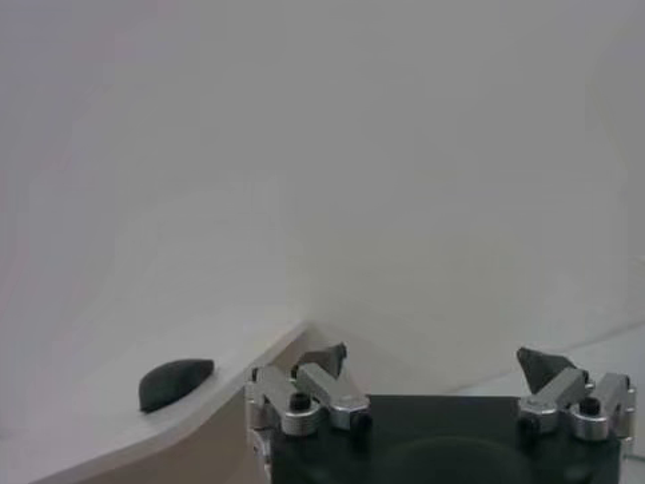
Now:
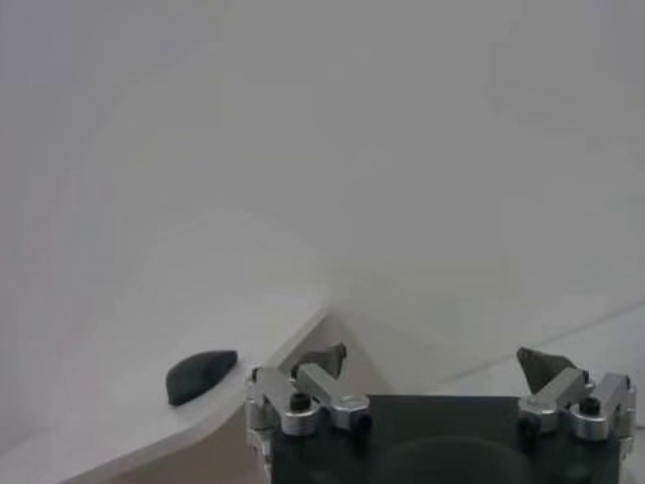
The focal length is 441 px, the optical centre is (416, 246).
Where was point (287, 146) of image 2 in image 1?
[278, 160]
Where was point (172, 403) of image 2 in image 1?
[144, 409]
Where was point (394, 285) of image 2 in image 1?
[375, 302]
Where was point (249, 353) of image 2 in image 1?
[225, 363]
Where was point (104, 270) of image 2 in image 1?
[85, 273]
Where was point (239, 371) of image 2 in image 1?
[215, 379]
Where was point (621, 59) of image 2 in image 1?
[603, 96]
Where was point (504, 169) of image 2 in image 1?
[488, 194]
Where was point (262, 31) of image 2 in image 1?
[260, 48]
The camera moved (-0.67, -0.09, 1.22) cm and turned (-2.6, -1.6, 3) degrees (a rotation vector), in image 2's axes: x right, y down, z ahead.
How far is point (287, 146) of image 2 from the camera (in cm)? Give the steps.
In image 1: (278, 160)
Lens distortion: small
Without the rotation = (278, 160) rotated by (2.6, 1.6, -3) degrees = (285, 147)
Shift in x = 285 - 287 = -2 px, too small to triangulate
Depth by eye ~ 66.0 cm
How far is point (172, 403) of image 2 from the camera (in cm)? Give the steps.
In image 1: (144, 409)
Lens distortion: small
Without the rotation = (144, 409) rotated by (2.6, 1.6, -3) degrees = (173, 397)
Shift in y = 397 - 403 = -6 px, too small to triangulate
Depth by eye ~ 50.5 cm
